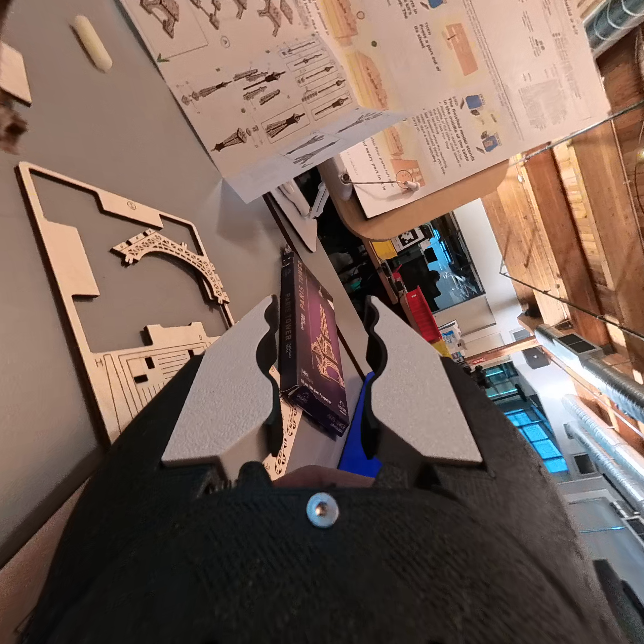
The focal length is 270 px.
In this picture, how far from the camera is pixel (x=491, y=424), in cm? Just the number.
6.9
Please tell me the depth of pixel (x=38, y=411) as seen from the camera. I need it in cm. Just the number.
8.8
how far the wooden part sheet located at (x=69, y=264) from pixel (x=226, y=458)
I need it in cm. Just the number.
10.9
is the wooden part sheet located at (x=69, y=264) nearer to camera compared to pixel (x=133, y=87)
yep
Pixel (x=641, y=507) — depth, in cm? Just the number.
467.8
